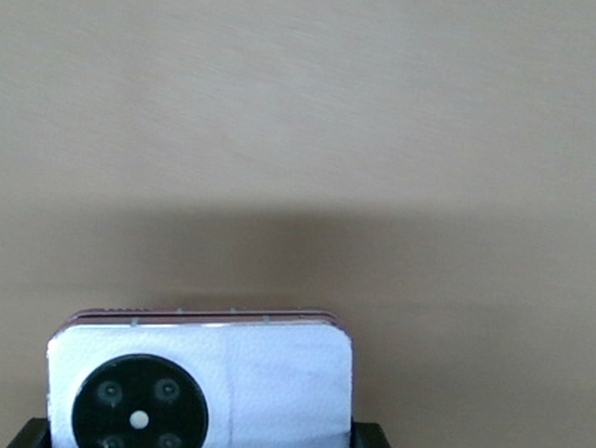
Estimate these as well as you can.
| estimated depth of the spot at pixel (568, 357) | 21 centimetres |
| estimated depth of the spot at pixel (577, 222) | 21 centimetres |
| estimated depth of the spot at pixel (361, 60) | 20 centimetres |
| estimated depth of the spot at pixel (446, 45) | 20 centimetres |
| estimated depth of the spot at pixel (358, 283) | 21 centimetres |
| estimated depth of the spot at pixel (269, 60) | 20 centimetres |
